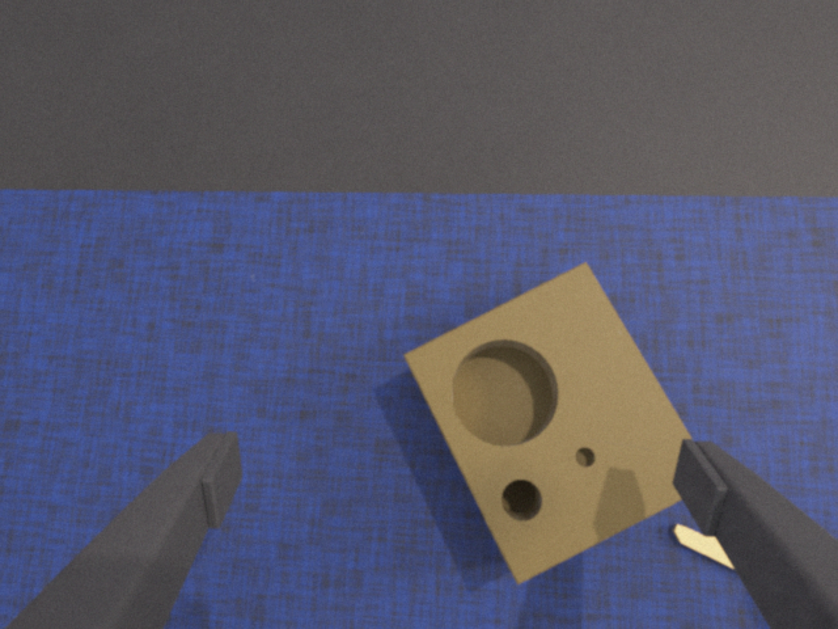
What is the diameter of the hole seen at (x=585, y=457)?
5 millimeters
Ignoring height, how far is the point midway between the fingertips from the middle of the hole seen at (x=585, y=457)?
34 millimeters
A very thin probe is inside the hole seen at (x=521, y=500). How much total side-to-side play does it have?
11 millimeters
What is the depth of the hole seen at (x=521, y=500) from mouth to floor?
17 millimeters
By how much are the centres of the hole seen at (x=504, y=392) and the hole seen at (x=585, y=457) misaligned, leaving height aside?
28 millimeters
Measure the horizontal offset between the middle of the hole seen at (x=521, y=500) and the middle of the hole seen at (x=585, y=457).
21 millimeters
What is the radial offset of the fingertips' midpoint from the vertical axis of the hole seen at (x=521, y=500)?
21 millimeters
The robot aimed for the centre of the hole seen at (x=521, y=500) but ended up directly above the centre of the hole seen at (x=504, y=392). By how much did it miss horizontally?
30 millimeters
